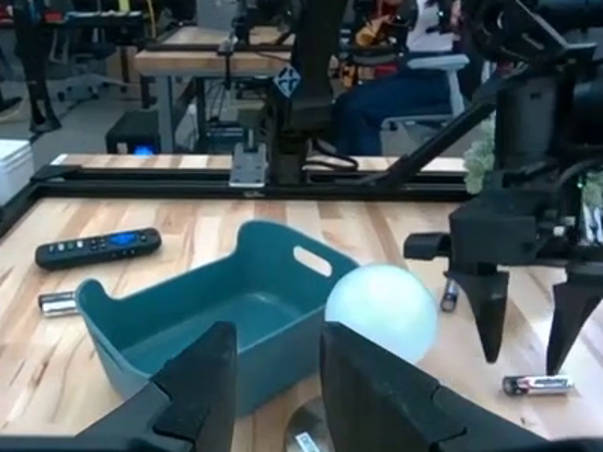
Which side of the battery at (520, 384) is the inner side, facing the white bulb, in the image, left or right? Answer: Left.
If the white bulb tows the battery at (520, 384) behind it, which way is the pair heading in the image, left or right? Answer: Left.
Would the battery at (520, 384) lead if the white bulb and the battery at (520, 384) got reeled in toward the camera together? Answer: No.
A robot ignoring depth compares the image sizes of the battery at (520, 384) and the white bulb. Would it underestimate or overestimate the true size of the battery at (520, 384) relative to the white bulb? Answer: Underestimate.
